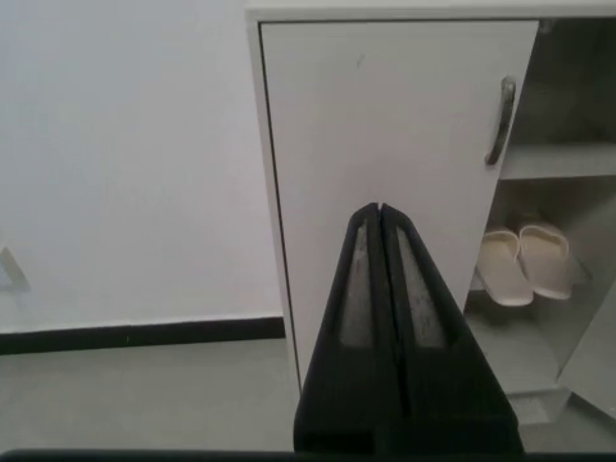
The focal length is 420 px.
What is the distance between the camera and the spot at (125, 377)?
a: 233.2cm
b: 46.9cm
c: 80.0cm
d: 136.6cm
c
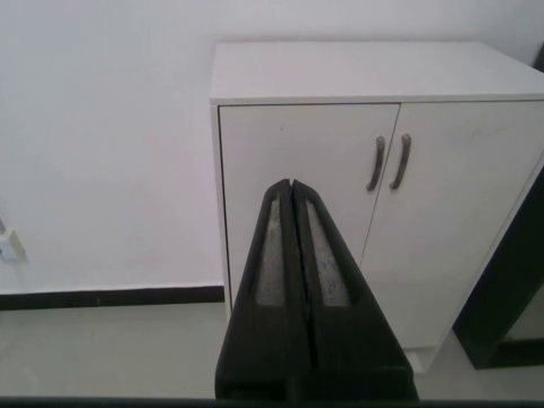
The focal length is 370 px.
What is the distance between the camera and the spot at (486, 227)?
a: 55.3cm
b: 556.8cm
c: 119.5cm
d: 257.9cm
a
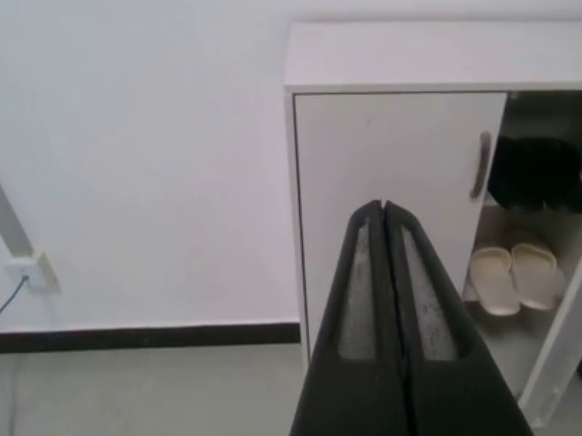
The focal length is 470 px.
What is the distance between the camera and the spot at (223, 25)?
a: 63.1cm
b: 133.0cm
a
